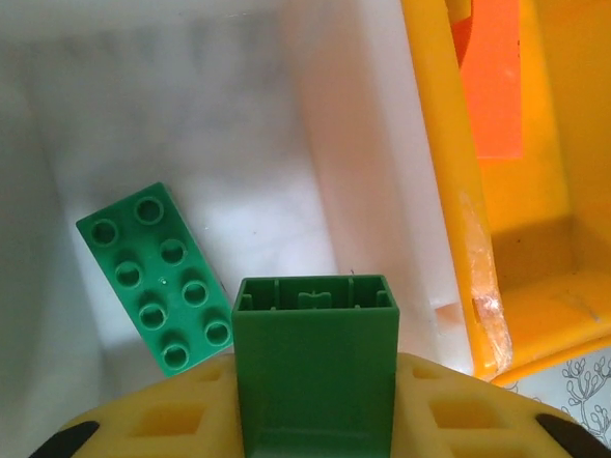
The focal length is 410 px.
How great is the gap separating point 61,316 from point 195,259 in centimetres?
4.8

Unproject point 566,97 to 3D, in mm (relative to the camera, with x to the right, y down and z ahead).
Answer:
(125, -63, 189)

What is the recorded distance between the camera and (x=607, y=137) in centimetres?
18.0

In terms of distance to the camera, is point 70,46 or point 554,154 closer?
point 70,46

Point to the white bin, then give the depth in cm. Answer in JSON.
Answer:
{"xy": [232, 102], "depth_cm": 16.2}

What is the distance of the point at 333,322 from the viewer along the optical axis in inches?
3.01

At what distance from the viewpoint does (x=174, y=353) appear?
0.14 m

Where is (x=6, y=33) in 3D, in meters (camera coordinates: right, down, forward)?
(-0.107, -0.070, 0.144)

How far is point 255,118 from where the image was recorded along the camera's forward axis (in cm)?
16.4

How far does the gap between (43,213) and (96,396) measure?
68mm

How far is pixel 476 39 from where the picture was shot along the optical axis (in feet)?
0.48

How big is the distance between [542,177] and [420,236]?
12.9 centimetres

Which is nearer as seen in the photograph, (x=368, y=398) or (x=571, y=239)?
(x=368, y=398)

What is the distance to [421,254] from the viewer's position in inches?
3.88

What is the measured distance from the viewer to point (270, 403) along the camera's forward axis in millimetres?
80

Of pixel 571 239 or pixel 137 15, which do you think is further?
pixel 571 239

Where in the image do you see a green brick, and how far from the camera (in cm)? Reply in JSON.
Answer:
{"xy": [314, 355], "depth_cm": 7.8}

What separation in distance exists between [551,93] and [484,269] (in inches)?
5.39

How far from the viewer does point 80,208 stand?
0.503ft
